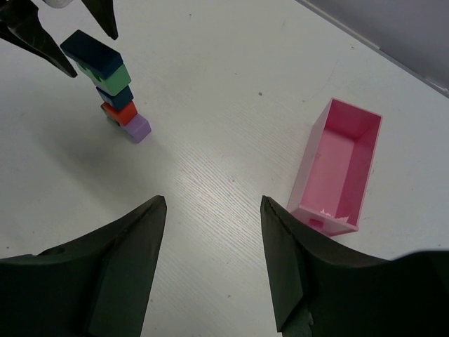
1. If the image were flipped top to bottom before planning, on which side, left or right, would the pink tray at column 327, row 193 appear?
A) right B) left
A
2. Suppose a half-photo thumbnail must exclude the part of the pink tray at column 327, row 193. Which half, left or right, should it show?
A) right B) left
B
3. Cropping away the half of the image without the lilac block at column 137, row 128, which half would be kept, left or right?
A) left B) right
A
